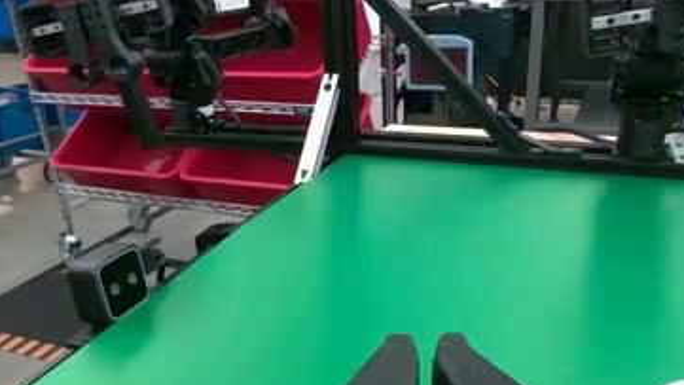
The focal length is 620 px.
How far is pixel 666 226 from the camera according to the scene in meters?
0.551

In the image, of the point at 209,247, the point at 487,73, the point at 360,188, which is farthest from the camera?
the point at 487,73

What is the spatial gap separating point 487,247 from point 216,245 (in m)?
0.244

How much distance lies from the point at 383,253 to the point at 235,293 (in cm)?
13.3

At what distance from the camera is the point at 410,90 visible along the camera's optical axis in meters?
3.110

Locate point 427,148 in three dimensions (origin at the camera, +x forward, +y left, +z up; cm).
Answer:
(79.3, -11.0, 5.4)

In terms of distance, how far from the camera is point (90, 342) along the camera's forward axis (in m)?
0.411

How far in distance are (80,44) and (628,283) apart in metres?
0.586

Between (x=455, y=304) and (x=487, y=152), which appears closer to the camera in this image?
(x=455, y=304)

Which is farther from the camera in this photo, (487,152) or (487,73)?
(487,73)

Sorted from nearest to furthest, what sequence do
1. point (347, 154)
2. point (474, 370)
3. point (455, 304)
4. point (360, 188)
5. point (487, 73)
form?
1. point (474, 370)
2. point (455, 304)
3. point (360, 188)
4. point (347, 154)
5. point (487, 73)

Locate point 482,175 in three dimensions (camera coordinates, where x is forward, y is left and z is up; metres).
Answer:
(0.718, -0.165, 0.019)

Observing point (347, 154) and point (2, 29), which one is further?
point (2, 29)

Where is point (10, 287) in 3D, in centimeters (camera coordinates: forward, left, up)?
(252.1, 135.9, -39.2)

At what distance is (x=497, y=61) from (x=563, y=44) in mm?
450

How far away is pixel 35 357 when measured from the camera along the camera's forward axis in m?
2.010

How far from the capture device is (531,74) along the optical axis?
2.999 m

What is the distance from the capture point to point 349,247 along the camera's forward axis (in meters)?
0.541

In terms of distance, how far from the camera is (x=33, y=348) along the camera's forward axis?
206.3cm

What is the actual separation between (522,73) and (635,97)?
2.528 metres

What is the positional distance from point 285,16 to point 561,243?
0.517 metres

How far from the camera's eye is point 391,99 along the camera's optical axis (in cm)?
302.8

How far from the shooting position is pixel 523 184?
2.218ft
